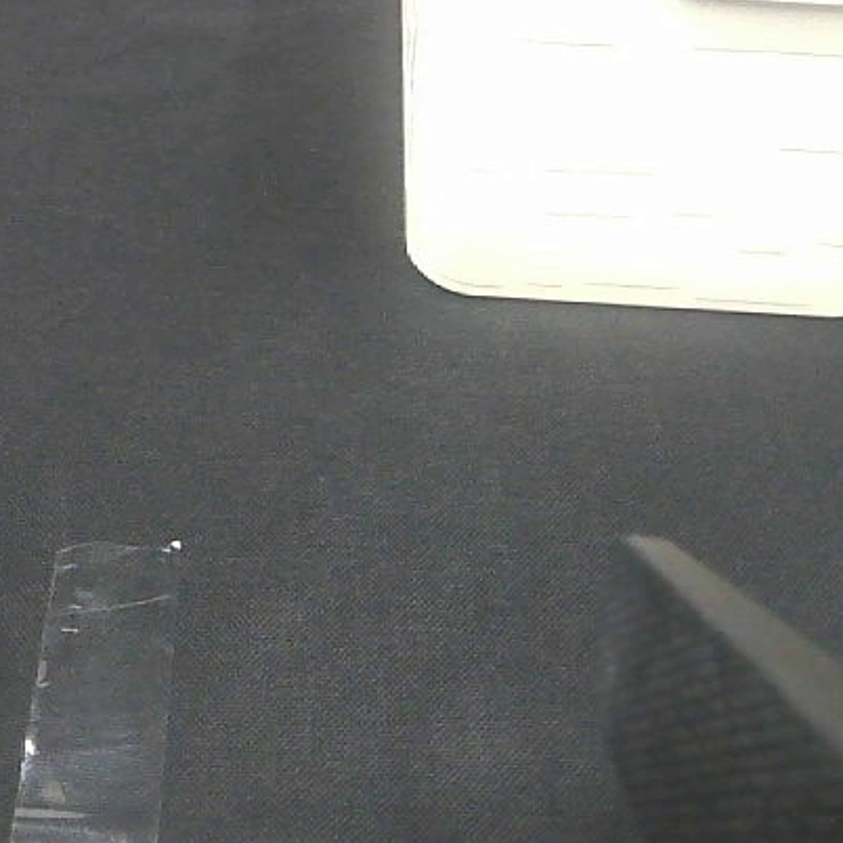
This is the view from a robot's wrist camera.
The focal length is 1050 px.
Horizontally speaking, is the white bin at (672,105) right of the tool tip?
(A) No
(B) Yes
B
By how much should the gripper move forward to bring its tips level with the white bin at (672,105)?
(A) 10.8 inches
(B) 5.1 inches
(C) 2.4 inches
A
